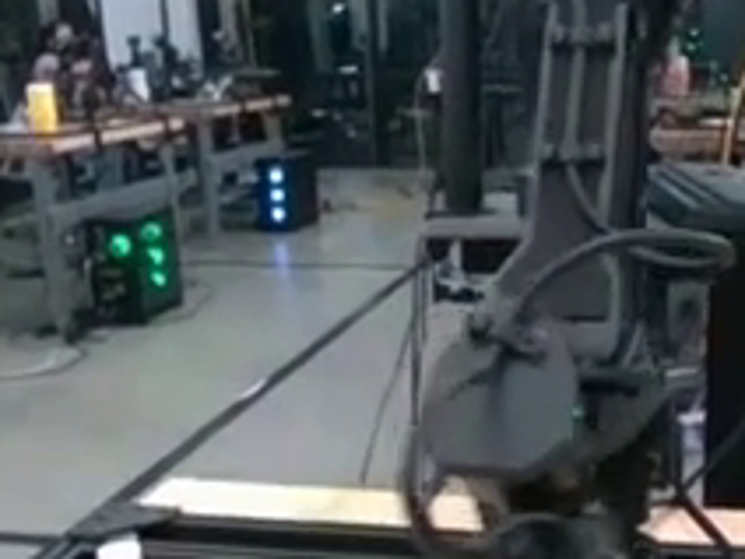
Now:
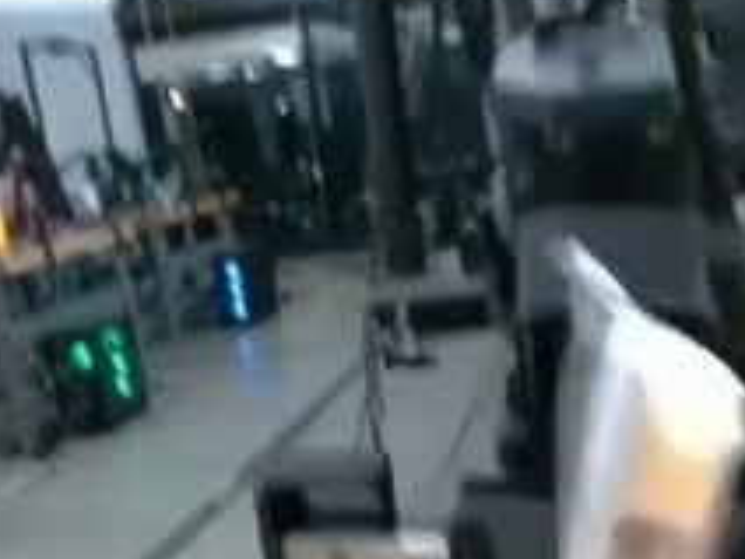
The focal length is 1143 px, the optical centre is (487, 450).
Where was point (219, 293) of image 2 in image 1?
[260, 196]
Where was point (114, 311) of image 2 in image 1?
[155, 202]
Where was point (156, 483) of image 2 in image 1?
[183, 377]
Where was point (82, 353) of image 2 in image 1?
[122, 242]
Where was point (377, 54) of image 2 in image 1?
out of view
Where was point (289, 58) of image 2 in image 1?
out of view
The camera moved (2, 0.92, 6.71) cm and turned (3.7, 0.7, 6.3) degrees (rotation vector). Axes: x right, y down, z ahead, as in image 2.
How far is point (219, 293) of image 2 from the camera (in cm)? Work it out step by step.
In image 1: (260, 196)
Lens distortion: small
Corrected for the turn = (260, 196) rotated by (-3.7, -0.7, -6.3) degrees = (226, 299)
Shift in x = 226 - 219 = 7 px, too small to triangulate
Depth by eye: about 641.8 cm
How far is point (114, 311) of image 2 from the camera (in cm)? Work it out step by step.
In image 1: (155, 202)
Lens distortion: small
Corrected for the turn = (155, 202) rotated by (-3.7, -0.7, -6.3) degrees = (122, 316)
Shift in x = 122 - 114 = 8 px, too small to triangulate
Depth by eye: about 555.1 cm
